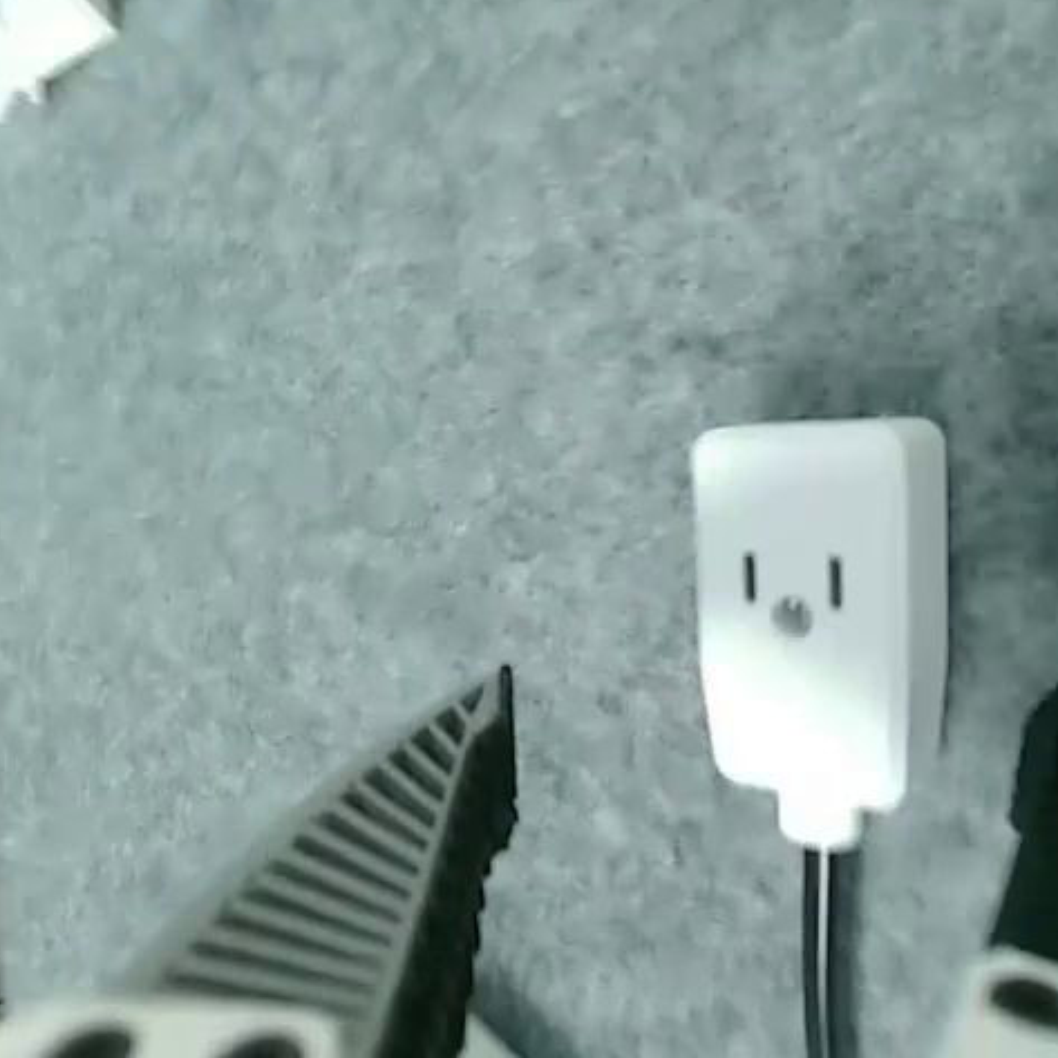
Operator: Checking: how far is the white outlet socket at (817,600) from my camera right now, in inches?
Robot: About 5.4 in
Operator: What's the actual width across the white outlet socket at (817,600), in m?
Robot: About 0.035 m
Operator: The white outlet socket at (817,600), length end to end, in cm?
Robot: About 6.0 cm
